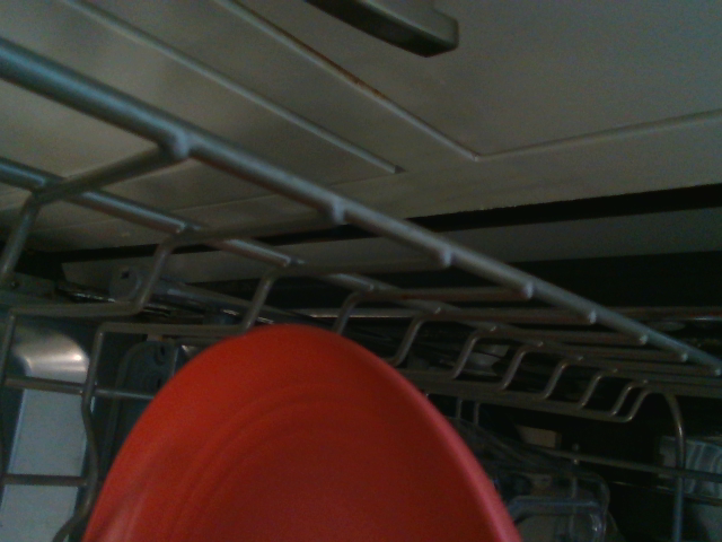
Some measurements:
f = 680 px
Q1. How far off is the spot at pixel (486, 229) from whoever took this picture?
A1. 38.8 centimetres

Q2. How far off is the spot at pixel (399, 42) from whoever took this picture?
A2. 18.0 centimetres

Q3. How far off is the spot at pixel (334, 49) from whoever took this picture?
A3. 22.9 centimetres

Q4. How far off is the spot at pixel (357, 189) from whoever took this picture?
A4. 36.1 centimetres

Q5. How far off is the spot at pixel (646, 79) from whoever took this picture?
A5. 22.2 centimetres

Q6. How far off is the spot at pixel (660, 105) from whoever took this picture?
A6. 23.6 centimetres

